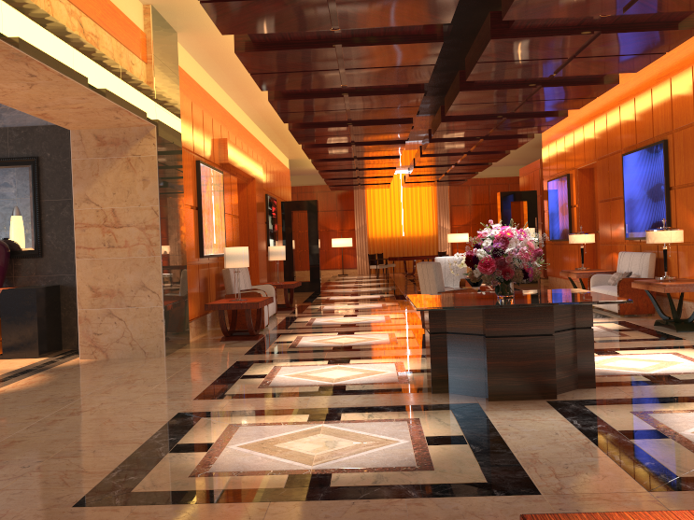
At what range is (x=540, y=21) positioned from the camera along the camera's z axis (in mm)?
8203

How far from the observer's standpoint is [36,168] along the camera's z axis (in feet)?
35.4

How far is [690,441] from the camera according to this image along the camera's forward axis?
4.93m

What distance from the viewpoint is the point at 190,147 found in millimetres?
11821

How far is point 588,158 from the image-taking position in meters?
16.4

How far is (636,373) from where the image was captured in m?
7.35

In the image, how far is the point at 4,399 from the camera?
23.8ft

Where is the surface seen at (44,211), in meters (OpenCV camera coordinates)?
(-4.00, -0.64, 10.84)

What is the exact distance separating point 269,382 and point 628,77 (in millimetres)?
9220

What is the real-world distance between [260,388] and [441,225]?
2694 cm

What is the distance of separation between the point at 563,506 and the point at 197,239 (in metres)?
9.00

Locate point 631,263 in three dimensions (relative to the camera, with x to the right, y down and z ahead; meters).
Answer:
(4.46, 0.06, 13.07)

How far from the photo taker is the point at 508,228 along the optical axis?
22.6ft

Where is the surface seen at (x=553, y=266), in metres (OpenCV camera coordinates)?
(4.95, 0.15, 19.96)

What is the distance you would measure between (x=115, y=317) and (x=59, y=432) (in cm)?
409

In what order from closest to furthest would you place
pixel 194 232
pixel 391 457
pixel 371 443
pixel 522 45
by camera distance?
pixel 391 457 < pixel 371 443 < pixel 522 45 < pixel 194 232

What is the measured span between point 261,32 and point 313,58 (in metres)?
1.27

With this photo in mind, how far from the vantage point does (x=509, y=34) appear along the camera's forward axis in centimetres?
847

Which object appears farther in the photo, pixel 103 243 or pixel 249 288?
pixel 249 288

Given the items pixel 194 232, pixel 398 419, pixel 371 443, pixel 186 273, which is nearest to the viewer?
pixel 371 443

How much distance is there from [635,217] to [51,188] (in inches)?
354

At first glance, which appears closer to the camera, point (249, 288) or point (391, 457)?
point (391, 457)

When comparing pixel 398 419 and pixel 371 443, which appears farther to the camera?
pixel 398 419
